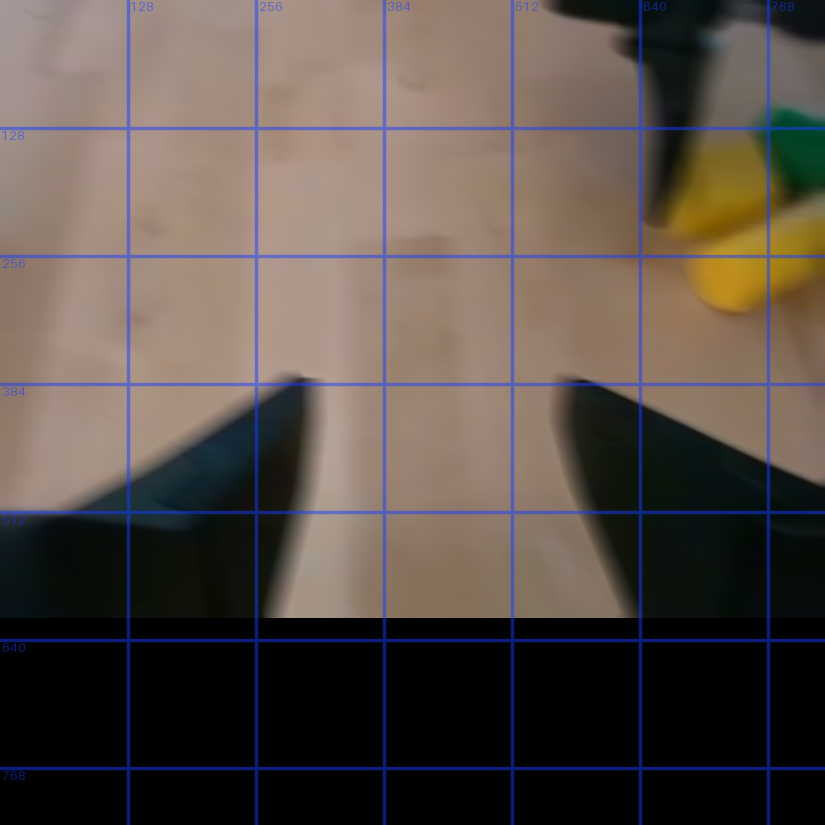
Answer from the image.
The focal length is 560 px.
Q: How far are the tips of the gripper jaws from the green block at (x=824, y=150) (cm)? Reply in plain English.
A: Estimated at 22.8 centimetres.
